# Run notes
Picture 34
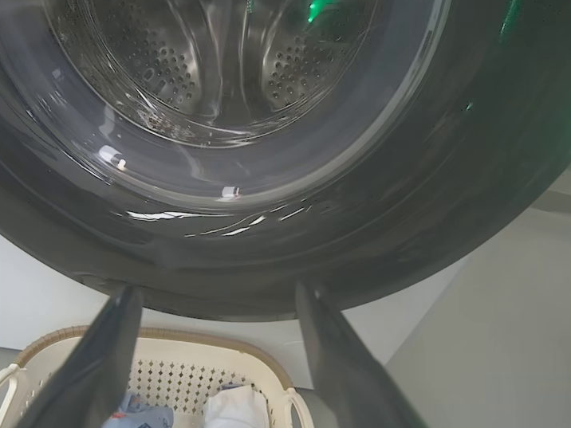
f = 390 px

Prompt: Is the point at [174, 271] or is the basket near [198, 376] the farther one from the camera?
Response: The basket near [198, 376].

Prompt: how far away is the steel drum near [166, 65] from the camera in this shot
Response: Approx. 12.5 inches.

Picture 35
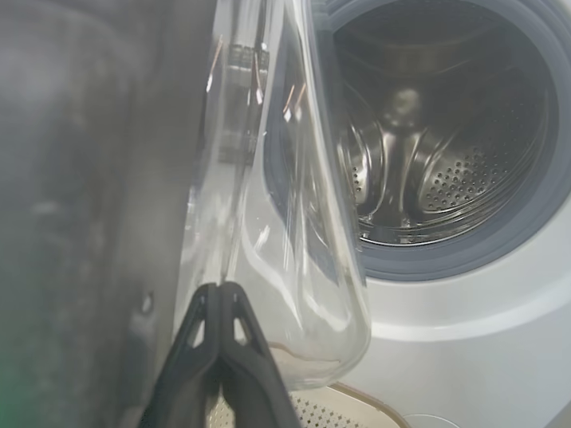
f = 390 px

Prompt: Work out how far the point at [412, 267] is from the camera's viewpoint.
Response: Approx. 19.2 inches.

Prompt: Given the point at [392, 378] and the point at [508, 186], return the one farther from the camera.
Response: The point at [392, 378].

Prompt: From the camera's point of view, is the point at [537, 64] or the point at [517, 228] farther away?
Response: The point at [517, 228].

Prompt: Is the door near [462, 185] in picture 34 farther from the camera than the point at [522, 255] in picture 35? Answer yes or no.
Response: No.

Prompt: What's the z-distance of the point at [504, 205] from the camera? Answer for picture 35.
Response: Approx. 17.6 inches.

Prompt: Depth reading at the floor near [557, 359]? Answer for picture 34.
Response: Approx. 29.2 inches.

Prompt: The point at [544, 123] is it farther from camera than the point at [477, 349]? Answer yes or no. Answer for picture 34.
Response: No.

